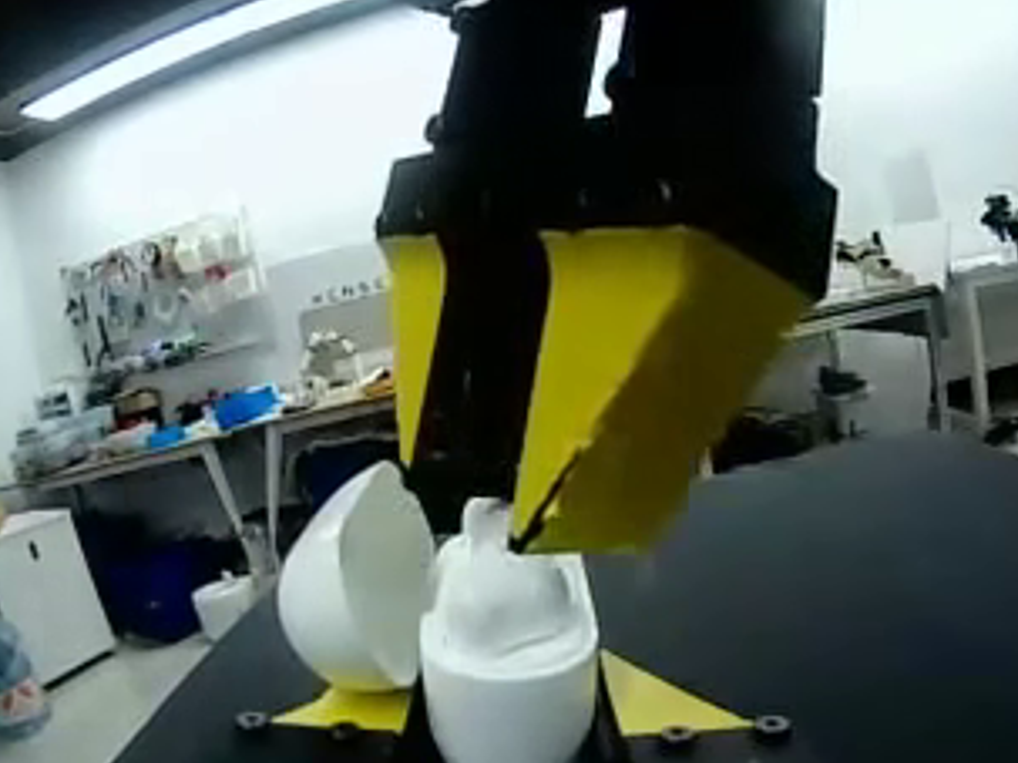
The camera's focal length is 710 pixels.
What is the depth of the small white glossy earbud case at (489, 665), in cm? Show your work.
True span ≈ 2.2 cm
Edges: (421, 665), (596, 665)
Apparent span = 596 - 421 = 175 px
Distance = focal length * true span / apparent span = 710 * 2.2 / 175 = 8.9 cm
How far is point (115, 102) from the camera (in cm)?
312.2
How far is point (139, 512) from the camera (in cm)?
302.8
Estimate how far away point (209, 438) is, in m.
2.592
